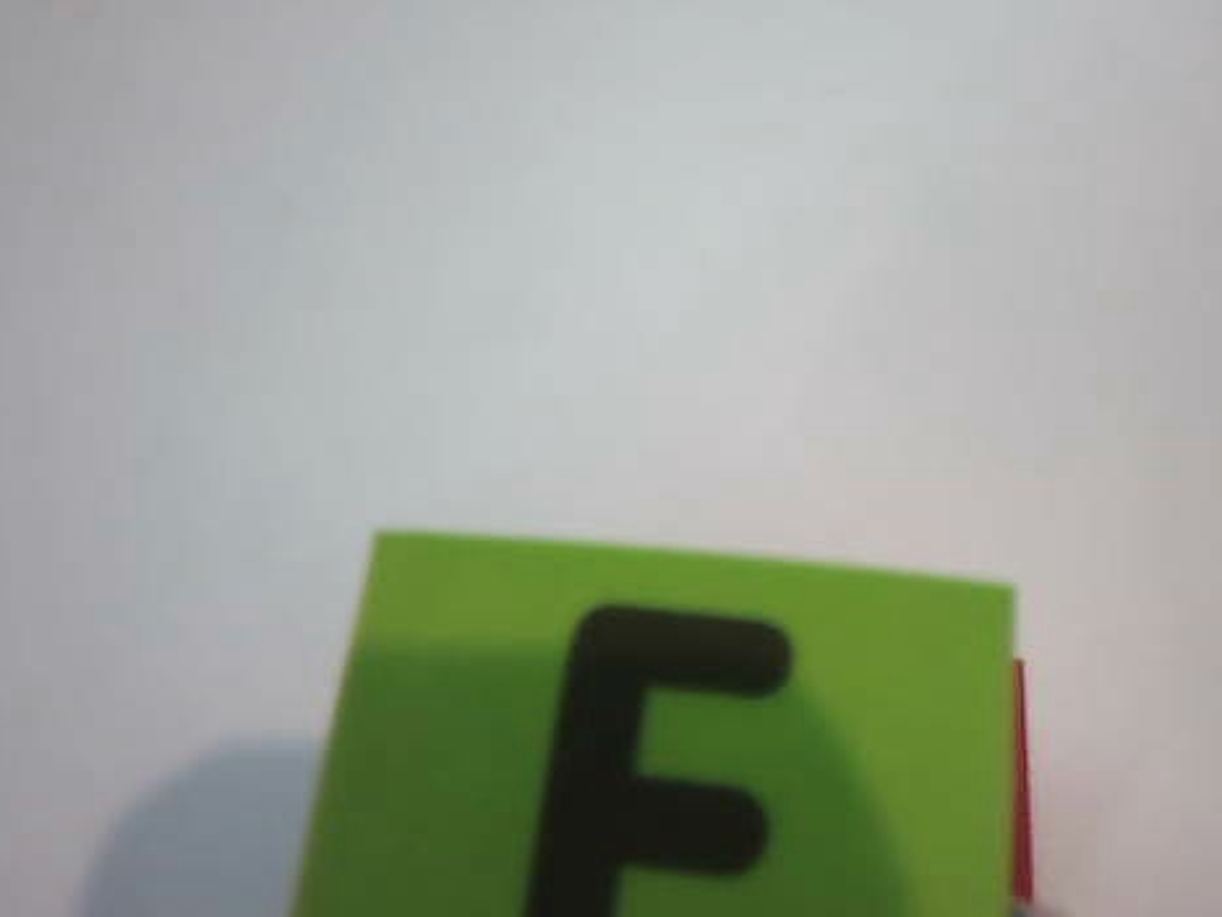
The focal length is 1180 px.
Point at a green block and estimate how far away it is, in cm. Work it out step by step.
Location: (661, 811)
Edge pixels: (322, 788), (1009, 788)
Apparent span = 1009 − 322 = 687 px
Physical span ≈ 4.9 cm
Depth = focal length × physical span / apparent span = 1180 × 4.9 / 687 = 8.4 cm
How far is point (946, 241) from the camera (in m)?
0.213
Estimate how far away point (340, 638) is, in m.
0.187
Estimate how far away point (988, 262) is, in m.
0.212
